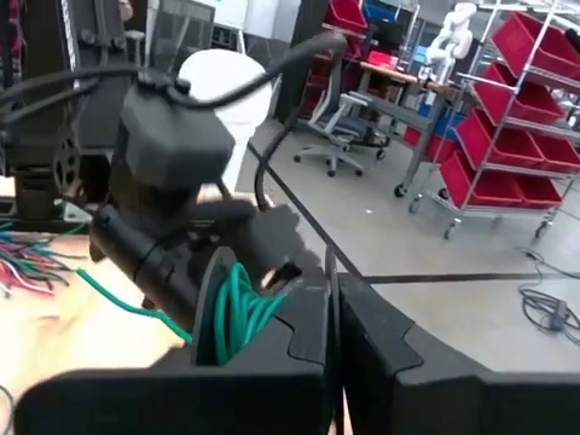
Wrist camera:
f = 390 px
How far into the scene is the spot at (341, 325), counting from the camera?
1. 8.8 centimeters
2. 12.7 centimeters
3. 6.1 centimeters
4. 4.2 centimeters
1.
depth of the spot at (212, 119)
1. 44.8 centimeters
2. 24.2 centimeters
2.
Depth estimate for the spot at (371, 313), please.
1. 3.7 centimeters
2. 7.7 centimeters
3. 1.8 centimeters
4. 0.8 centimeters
2.
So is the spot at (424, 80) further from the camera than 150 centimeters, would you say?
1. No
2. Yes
2.
